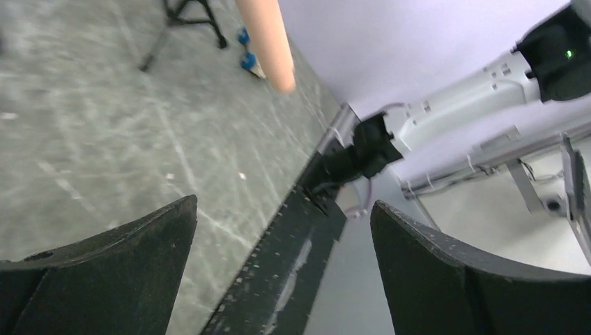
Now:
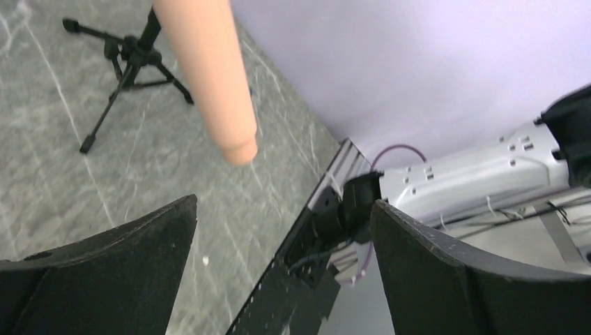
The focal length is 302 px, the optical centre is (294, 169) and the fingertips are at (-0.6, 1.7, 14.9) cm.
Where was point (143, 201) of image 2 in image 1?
[190, 119]
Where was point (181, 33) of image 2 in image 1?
out of view
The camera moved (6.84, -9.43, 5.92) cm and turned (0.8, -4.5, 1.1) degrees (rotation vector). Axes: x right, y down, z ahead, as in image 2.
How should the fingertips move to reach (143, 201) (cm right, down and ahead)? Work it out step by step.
In image 1: (190, 119)
Lens distortion: small
With the camera's turn undone = (190, 119) rotated by (-0.8, 4.5, -1.1) degrees = (215, 126)
Shift in y = 126 − 201 = -75 px
Pixels from centre = 126 − 169 = -43 px
Depth = (focal length × move down − pixels from centre × move ahead) / shift = (302 × (-9.43) − (-43) × 5.92) / (-75) = (-2847.86 − (-254.56)) / (-75) = -2593.3 / (-75) = 34.6 cm
Right of the camera ≈ -17.4 cm
Down from the camera ≈ 3.7 cm
From the fingertips = (right, down, depth) − fingertips = (-17.4, 3.7, 34.6) − (-0.6, 1.7, 14.9) = (-16.8, 2.0, 19.7) cm
Is that point where the fingertips would close? no
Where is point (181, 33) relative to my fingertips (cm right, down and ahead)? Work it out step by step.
In image 1: out of view, so can't triangulate
Depth ≈ 13.1 cm
Right of the camera = (x − centre x) × depth / focal length = (181 − 294) × 13.1 / 302 = -4.9 cm
Down from the camera = (y − centre y) × depth / focal length = (33 − 169) × 13.1 / 302 = -5.9 cm
From the fingertips = (right, down, depth) − fingertips = (-4.9, -5.9, 13.1) − (-0.6, 1.7, 14.9) = (-4.3, -7.6, -1.8) cm
Is that point where the fingertips would close? no
